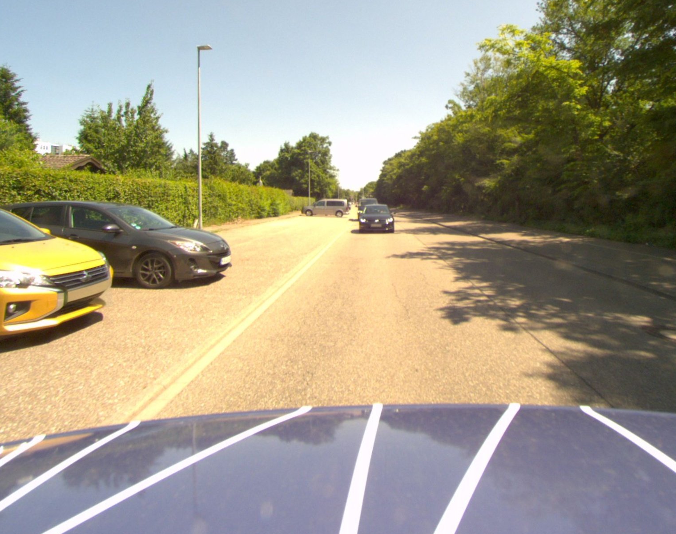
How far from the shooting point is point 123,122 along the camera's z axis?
64.2ft

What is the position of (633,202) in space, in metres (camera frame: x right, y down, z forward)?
(12.14, -2.57, 15.24)

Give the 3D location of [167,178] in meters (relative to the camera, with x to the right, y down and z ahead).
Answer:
(-7.85, -4.24, 19.47)

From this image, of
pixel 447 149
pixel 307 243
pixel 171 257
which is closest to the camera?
pixel 171 257

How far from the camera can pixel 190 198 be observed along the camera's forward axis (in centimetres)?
1958

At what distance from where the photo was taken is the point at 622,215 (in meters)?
16.5

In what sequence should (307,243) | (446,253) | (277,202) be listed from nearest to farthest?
(446,253)
(307,243)
(277,202)

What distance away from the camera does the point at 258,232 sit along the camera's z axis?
2045 cm

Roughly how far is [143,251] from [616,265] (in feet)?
38.1

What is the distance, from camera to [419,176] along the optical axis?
63267mm

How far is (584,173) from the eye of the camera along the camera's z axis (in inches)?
724

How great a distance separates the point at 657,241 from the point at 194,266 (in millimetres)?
14580

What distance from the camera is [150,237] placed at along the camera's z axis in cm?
782

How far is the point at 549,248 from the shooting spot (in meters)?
14.8

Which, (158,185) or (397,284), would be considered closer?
(397,284)

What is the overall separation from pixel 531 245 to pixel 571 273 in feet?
21.6

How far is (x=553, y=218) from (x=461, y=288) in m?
16.3

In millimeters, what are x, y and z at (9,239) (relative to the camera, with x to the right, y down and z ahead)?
(-4208, -406, 5732)

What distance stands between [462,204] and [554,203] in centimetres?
2492

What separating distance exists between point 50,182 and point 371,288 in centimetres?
954

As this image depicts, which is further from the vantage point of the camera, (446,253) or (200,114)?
(200,114)

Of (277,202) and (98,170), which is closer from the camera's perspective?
(98,170)

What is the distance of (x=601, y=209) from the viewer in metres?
17.6
